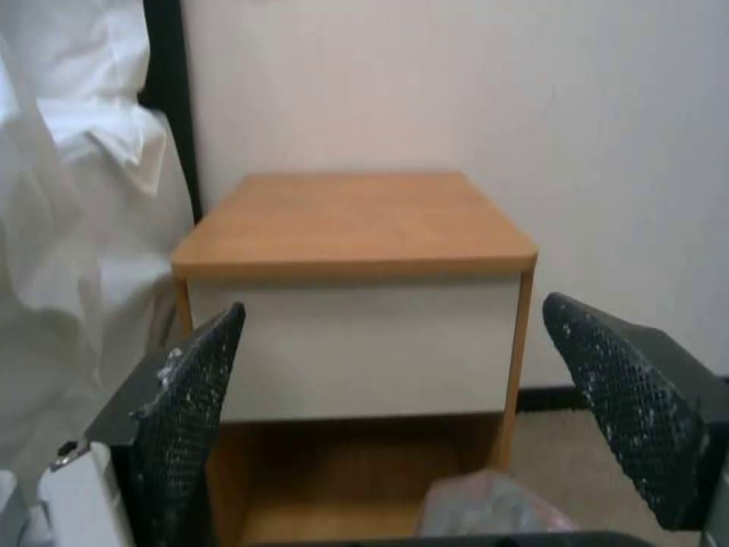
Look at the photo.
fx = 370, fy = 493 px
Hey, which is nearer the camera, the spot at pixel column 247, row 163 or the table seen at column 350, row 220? The table seen at column 350, row 220 is closer.
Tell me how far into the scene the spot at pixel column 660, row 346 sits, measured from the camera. Depth: 88mm.
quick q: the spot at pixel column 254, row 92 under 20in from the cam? No.
